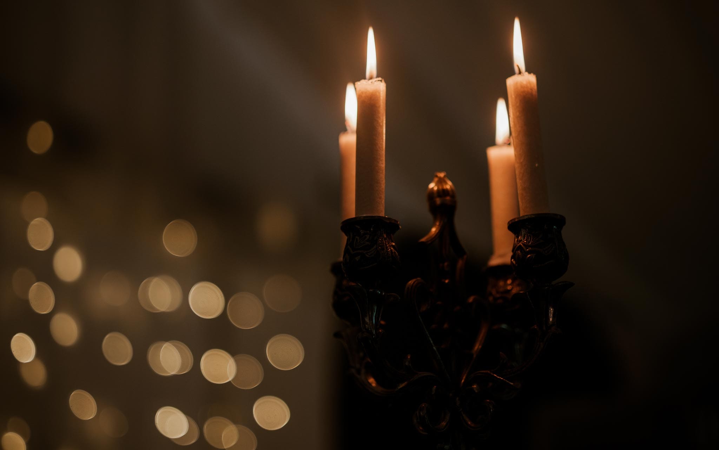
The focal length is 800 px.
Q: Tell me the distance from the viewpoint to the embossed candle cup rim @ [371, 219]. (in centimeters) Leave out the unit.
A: 52.1
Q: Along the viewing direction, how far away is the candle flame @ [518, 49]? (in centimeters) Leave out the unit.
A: 57.0
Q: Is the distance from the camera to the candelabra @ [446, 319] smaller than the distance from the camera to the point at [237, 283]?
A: Yes
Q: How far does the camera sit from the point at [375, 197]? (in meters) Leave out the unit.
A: 0.530
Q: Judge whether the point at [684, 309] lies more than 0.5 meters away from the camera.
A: Yes
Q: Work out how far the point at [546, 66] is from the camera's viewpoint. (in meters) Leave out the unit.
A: 0.829
